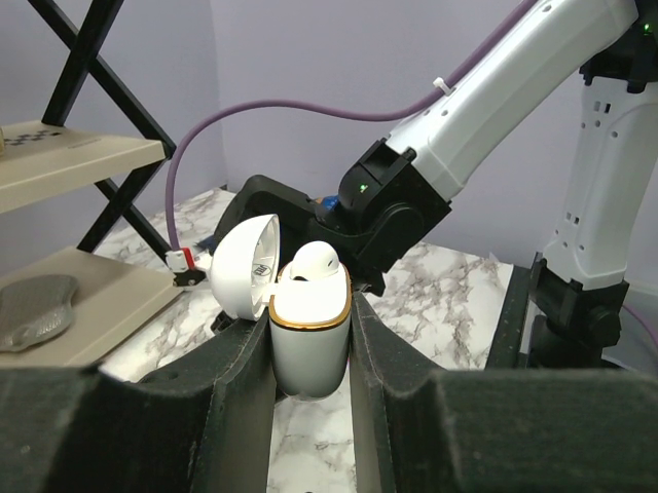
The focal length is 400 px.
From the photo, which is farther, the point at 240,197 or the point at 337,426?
the point at 337,426

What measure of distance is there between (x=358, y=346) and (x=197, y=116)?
92.4 centimetres

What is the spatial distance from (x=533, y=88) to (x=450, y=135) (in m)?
0.07

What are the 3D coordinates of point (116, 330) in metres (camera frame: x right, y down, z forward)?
(-0.267, 0.098, 0.496)

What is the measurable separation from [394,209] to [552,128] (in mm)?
507

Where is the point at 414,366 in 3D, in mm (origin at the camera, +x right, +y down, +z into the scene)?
(17, 23, 80)

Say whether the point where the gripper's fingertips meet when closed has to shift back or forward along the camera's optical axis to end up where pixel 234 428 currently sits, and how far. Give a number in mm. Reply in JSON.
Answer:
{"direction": "back", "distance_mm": 72}

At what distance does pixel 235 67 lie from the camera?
88.9cm

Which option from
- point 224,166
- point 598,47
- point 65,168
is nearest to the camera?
point 598,47

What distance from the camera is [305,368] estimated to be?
0.344ft

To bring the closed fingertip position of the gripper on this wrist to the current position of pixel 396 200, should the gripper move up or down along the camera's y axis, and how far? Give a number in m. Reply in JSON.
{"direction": "up", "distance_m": 0.055}

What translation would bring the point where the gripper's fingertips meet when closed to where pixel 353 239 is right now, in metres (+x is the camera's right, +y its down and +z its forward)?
(0.022, -0.027, 0.148)

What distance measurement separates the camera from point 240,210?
0.29 metres

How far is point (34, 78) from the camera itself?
0.58 meters

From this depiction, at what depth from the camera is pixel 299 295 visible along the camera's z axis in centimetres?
11.6

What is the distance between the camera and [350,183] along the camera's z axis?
32.4 centimetres

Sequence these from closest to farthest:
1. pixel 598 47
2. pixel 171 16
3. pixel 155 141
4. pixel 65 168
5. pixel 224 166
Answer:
pixel 598 47 < pixel 65 168 < pixel 155 141 < pixel 171 16 < pixel 224 166

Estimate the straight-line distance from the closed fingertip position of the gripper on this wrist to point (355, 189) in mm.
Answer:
179

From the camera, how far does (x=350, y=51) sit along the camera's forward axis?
0.75m

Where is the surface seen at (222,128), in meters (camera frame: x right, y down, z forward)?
(-0.267, -0.300, 0.983)

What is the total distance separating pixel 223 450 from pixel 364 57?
787 millimetres

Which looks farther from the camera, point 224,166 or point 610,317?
point 224,166

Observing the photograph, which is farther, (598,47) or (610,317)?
(610,317)

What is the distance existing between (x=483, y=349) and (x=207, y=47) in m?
0.82

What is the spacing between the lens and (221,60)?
2.945ft

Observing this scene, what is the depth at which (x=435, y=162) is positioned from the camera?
0.29 m

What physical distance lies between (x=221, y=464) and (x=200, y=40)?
37.70 inches
